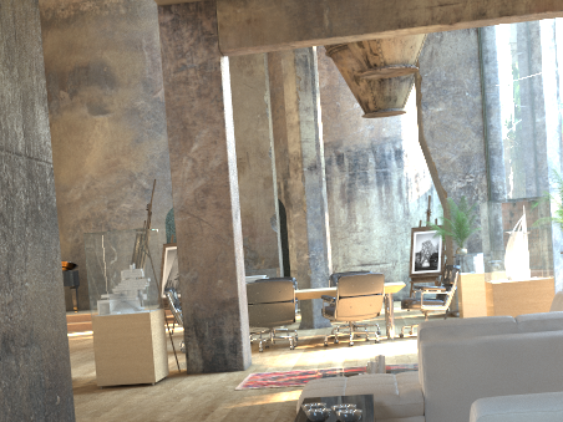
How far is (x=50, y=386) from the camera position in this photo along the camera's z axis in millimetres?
4532

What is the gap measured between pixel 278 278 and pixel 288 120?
3155 millimetres

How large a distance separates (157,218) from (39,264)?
21.0m

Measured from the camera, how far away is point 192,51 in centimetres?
1157

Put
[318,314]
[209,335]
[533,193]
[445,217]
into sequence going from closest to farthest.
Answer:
[209,335]
[318,314]
[445,217]
[533,193]

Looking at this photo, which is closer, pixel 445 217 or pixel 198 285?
pixel 198 285

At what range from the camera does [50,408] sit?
14.8 feet

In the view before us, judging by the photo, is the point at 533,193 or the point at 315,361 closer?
the point at 315,361

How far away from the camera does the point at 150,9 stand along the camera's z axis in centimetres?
2576

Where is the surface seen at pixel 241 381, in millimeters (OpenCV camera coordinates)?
(-381, 1627, 10374)

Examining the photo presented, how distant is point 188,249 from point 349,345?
2.97 metres

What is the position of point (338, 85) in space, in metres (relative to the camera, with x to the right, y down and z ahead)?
(1.22, -2.74, 24.90)

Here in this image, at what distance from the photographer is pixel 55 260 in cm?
480

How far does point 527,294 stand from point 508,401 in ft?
28.1

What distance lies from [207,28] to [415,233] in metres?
10.1

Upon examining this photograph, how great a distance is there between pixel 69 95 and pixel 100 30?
5.33 feet

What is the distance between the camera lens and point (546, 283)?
441 inches

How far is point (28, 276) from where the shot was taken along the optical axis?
172 inches

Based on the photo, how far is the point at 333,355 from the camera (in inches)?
490

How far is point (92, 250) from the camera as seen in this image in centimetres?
4019

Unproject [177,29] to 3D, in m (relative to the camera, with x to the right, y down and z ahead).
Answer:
(-1.09, -1.87, 11.59)

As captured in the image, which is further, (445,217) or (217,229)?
(445,217)

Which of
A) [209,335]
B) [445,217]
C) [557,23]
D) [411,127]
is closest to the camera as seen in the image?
[209,335]
